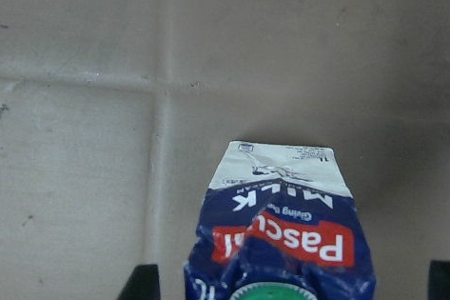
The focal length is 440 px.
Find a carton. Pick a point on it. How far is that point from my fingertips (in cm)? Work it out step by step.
Where the fingertips would meet: pixel (291, 274), depth ~ 16.0 cm
Carton: pixel (281, 266), depth ~ 14.4 cm
Forward = object depth - fingertip depth = 14.4 - 16.0 = -1.6 cm
Right of the fingertips ~ -0.5 cm
Down from the fingertips ~ -0.8 cm
Total distance = sqrt(forward**2 + right**2 + down**2) = sqrt((-1.6)**2 + (-0.5)**2 + (-0.8)**2) = 1.9 cm
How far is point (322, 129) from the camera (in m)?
0.318
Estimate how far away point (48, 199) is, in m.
0.334
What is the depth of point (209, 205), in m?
0.194
